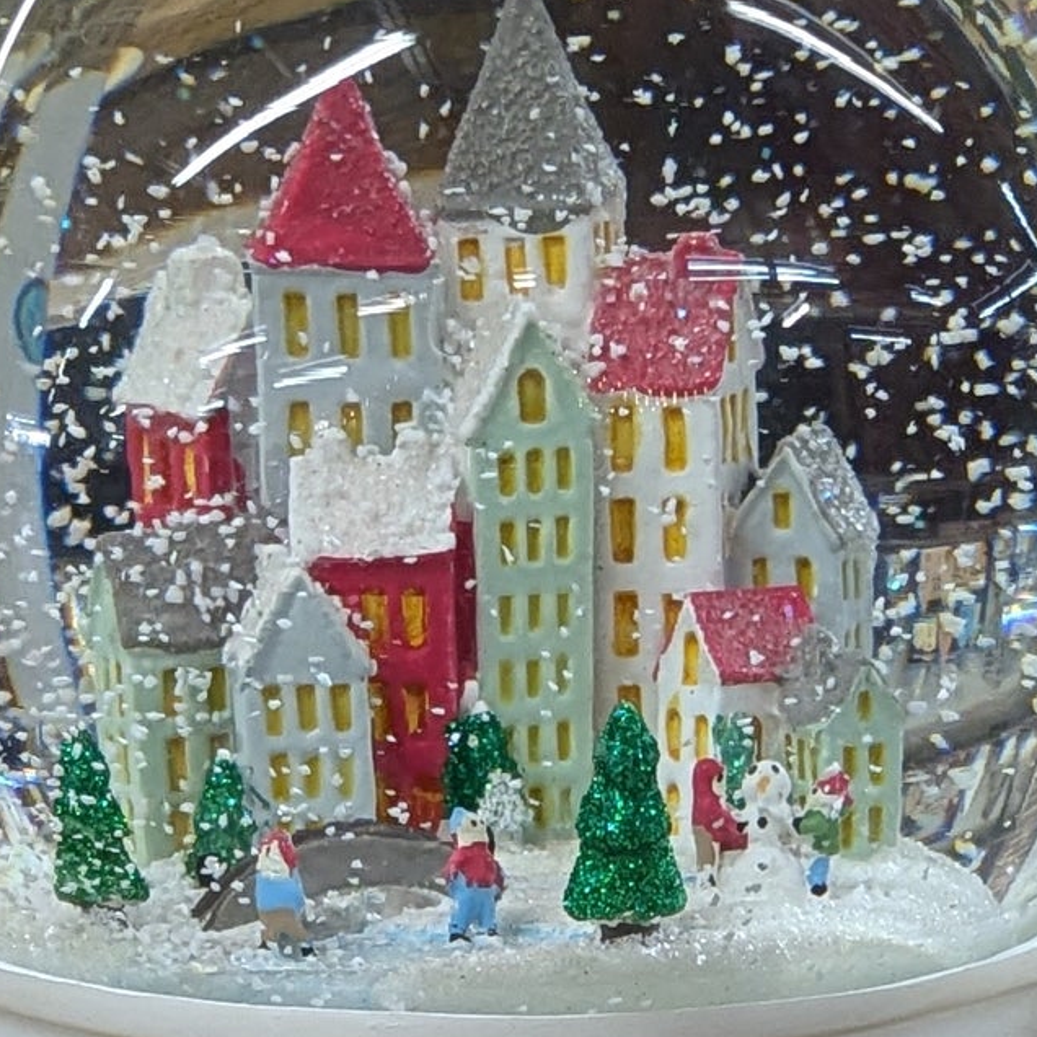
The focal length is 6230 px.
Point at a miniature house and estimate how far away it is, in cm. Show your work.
Position in the image: (535, 563)
Opposite edges: (522, 312), (547, 830)
Span in pixels = sqrt((547 - 522)^2 + (830 - 312)^2) = 519 px
Real span: about 4.5 cm
Depth = focal length * real span / span in pixels = 6230 * 4.5 / 519 = 54.0 cm
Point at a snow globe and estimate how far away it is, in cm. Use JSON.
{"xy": [501, 851], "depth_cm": 54.5}
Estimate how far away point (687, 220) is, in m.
0.539
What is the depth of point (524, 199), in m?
0.538
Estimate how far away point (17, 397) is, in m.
0.549
